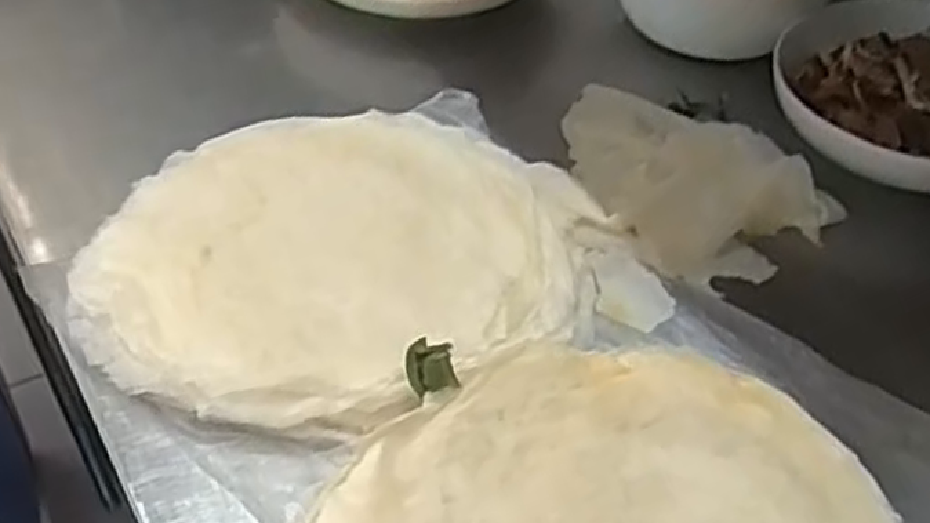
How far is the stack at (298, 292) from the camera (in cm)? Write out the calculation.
Edge pixels: (67, 279), (592, 279)
Physical size: about 31.5 cm
Size in the image = 592 - 67 = 525 px
Focal length: about 1010 px
Distance from the camera = focal length * physical size / size in the image = 1010 * 31.5 / 525 = 60.6 cm
